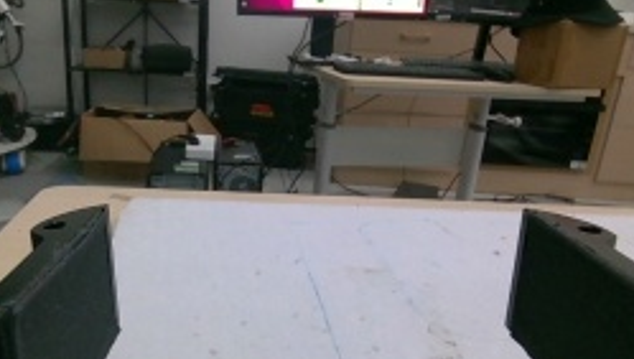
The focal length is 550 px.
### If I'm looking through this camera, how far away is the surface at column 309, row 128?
2.80 meters

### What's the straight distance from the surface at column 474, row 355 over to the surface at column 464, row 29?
2.64 meters

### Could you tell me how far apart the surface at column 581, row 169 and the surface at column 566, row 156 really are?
0.10 meters

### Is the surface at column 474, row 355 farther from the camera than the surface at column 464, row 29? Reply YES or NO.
NO

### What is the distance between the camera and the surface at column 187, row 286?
0.32 meters

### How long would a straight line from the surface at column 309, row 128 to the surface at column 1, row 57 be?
1.77 meters

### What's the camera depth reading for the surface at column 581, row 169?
3.01 meters

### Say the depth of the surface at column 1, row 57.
2.95 meters

